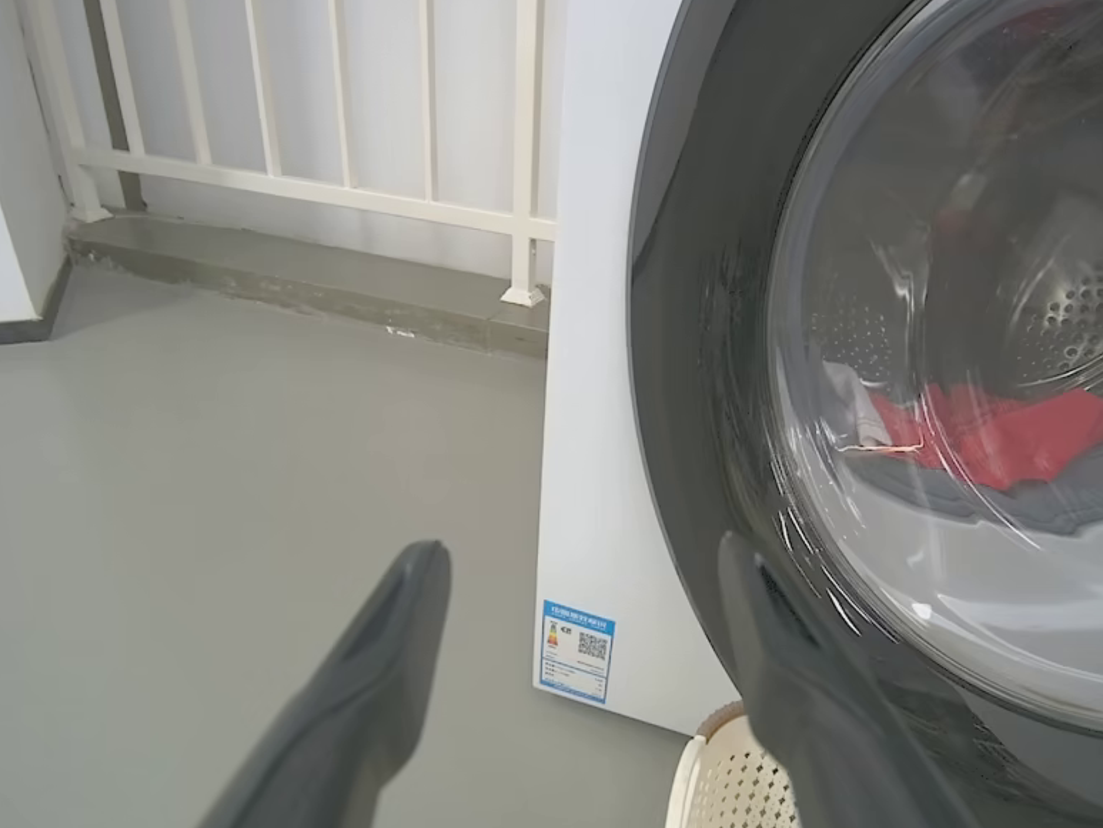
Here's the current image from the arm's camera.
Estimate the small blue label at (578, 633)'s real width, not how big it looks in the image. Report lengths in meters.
Something like 0.062 m.
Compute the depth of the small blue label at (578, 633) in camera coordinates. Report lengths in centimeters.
I'd say 57.8 cm.
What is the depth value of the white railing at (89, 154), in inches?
It's roughly 50.4 in from the lens.
